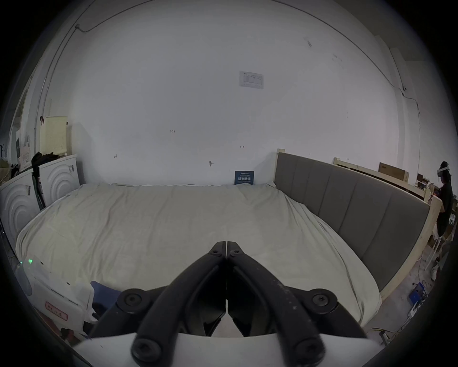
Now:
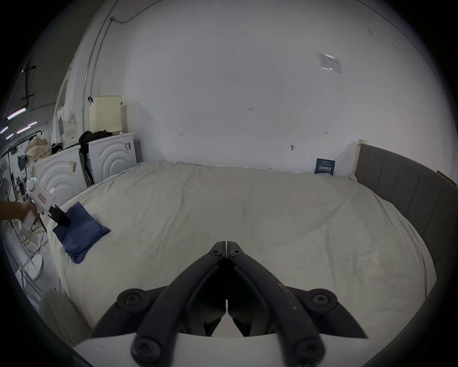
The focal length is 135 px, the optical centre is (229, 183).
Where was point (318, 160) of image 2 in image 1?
[236, 172]
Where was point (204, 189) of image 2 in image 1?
[127, 208]
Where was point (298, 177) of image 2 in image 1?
[213, 191]
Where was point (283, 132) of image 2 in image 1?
[202, 150]
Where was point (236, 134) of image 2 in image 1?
[161, 155]
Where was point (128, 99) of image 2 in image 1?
[73, 119]
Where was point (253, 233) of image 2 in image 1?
[151, 241]
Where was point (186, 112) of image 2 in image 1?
[119, 135]
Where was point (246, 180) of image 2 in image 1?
[163, 197]
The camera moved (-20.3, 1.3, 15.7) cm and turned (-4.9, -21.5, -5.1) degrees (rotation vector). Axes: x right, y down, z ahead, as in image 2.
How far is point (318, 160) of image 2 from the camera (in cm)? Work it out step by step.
Match in image 1: (236, 172)
Lens distortion: too large to triangulate
Depth ≈ 94.0 cm
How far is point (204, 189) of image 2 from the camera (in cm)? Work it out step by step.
Match in image 1: (127, 208)
Lens distortion: too large to triangulate
Depth ≈ 65.3 cm
